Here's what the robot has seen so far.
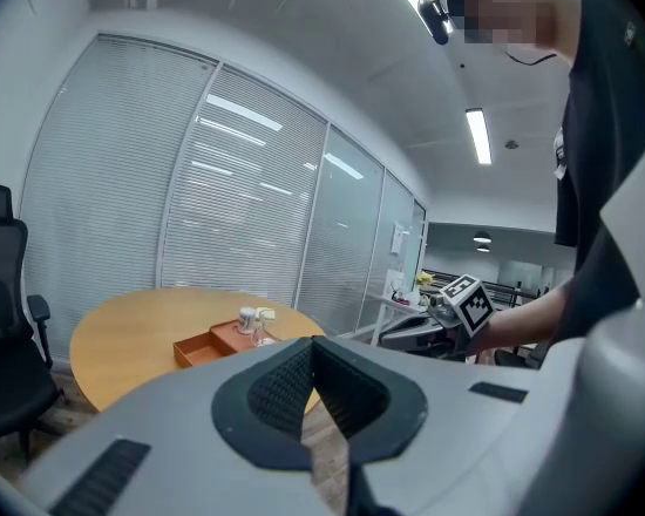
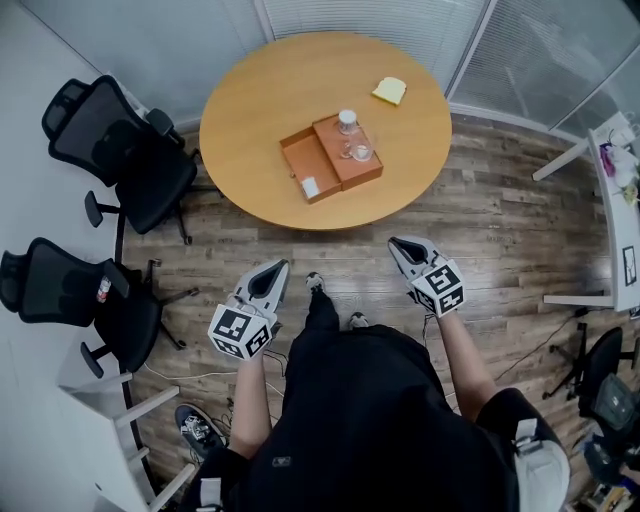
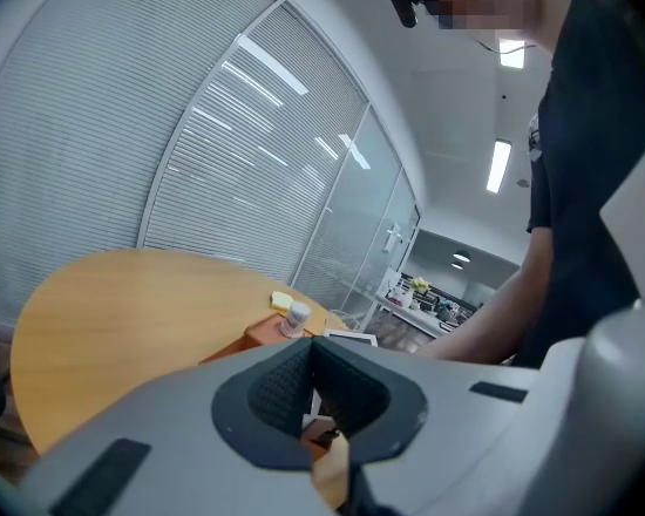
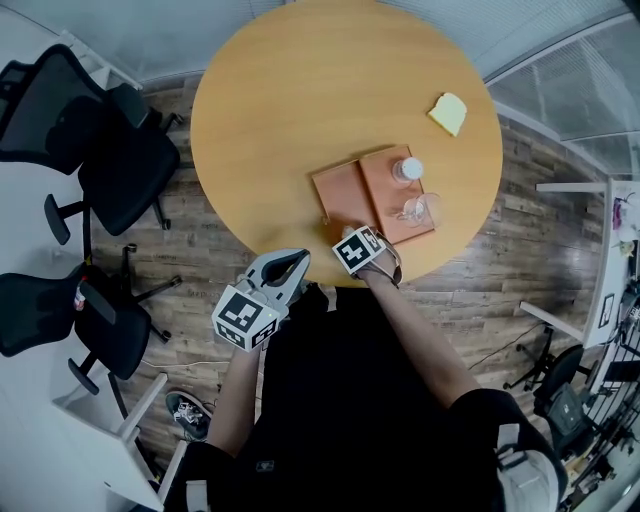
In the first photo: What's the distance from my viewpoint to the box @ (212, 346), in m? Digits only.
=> 0.48
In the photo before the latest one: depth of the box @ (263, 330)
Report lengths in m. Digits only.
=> 0.38
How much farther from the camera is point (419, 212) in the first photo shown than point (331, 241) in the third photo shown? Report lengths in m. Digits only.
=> 1.62
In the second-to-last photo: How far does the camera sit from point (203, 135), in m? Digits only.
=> 0.62
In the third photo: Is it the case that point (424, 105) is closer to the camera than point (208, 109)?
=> nope
